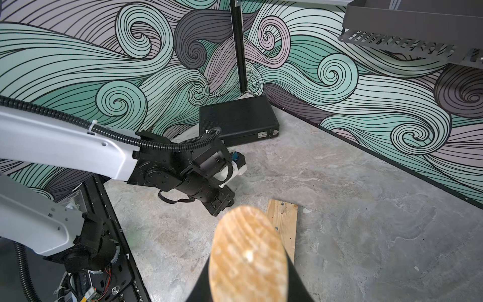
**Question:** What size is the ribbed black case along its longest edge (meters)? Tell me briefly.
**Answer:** It comes to about 0.299m.

